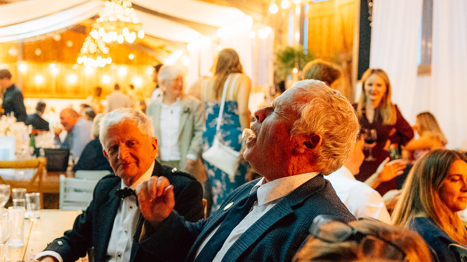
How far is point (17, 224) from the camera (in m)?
2.355
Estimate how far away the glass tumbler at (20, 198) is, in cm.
285.9
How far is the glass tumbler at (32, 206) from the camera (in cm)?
305.9
